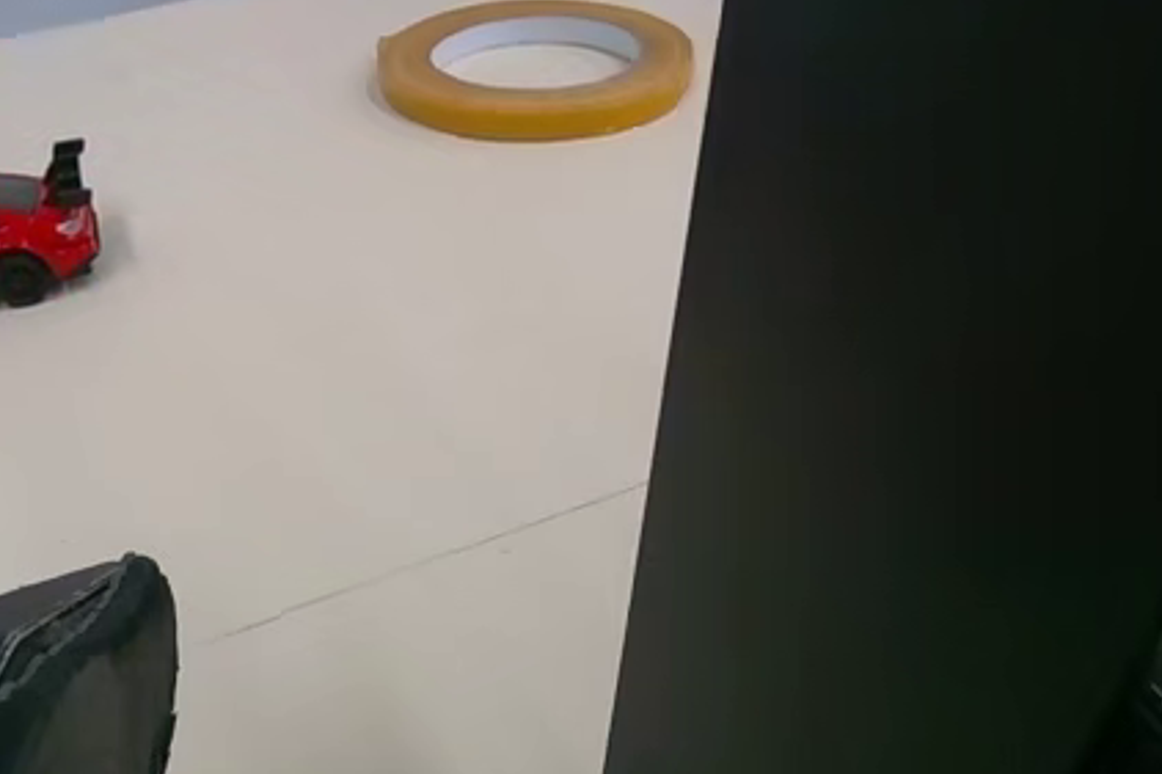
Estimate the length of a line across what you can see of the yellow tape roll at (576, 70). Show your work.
Real size ~ 11.1 cm
Edges: (378, 70), (692, 70)
Size in the image = 692 - 378 = 314 px
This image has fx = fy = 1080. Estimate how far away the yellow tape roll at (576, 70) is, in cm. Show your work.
Depth = focal length * real size / size in the image = 1080 * 11.1 / 314 = 38.2 cm
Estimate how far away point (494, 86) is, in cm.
39.2
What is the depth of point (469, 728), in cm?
18.1
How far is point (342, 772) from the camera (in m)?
0.176
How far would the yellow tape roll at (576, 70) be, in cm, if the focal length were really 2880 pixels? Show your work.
Depth = focal length * real size / size in the image = 2880 * 11.1 / 314 = 101.8 cm
